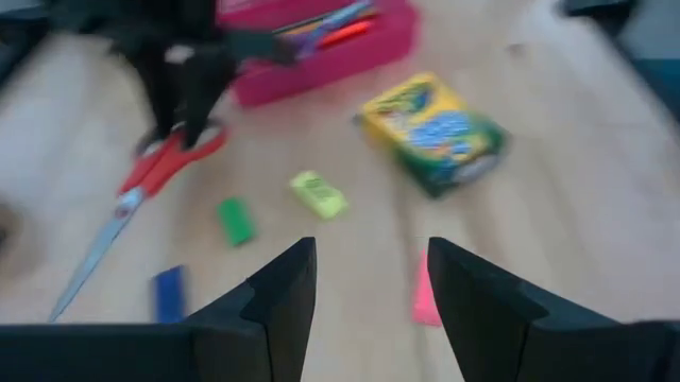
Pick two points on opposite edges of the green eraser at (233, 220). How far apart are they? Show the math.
Actual size ~ 2.3 cm
Opposite edges: (222, 225), (249, 215)
Size in the image = sqrt((249 - 222)**2 + (225 - 215)**2) = 29 px
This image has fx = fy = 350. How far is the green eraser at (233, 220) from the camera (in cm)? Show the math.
Depth = focal length * actual size / size in the image = 350 * 2.3 / 29 = 27.8 cm
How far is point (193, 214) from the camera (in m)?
0.29
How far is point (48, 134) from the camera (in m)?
0.38
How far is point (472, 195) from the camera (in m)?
0.27
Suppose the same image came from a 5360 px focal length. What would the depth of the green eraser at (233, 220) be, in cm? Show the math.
Depth = focal length * actual size / size in the image = 5360 * 2.3 / 29 = 425.1 cm
